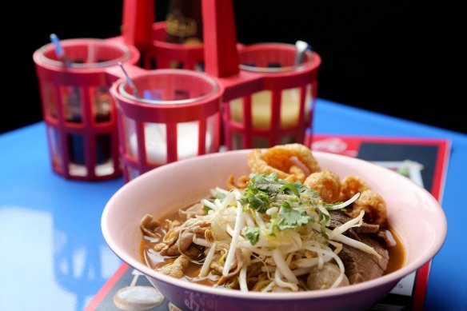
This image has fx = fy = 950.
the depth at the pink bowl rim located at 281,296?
around 445 millimeters
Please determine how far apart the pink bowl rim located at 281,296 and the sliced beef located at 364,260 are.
around 70 millimeters
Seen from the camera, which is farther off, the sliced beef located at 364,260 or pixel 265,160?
pixel 265,160
